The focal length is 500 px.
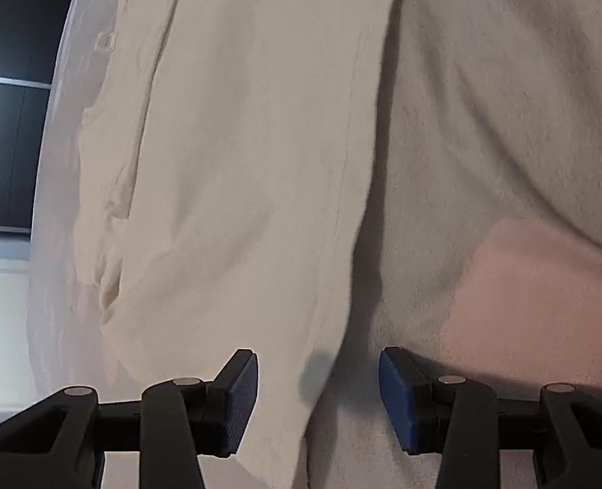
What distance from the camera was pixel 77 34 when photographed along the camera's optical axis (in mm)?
950

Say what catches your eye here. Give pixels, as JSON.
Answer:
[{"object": "cream garment", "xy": [245, 118]}]

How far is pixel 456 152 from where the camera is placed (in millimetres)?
124

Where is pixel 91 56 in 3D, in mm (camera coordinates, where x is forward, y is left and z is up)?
(669, 318, 282)

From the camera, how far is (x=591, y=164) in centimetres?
9.4

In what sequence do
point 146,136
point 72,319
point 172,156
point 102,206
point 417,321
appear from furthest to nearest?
point 72,319, point 102,206, point 146,136, point 172,156, point 417,321

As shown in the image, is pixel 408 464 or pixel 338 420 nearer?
pixel 408 464

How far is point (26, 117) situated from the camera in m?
2.235

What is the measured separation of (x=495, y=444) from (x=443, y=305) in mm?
55

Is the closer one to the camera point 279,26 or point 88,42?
point 279,26

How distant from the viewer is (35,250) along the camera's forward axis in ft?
3.925

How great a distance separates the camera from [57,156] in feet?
2.853

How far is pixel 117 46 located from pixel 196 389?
1.401 ft

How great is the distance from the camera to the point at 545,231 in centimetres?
10.5

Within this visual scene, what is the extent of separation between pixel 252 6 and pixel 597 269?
0.606 feet

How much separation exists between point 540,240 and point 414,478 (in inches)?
2.95

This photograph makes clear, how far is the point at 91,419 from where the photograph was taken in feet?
0.278

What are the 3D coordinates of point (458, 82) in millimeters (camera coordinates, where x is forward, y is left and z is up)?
(123, -41, 43)
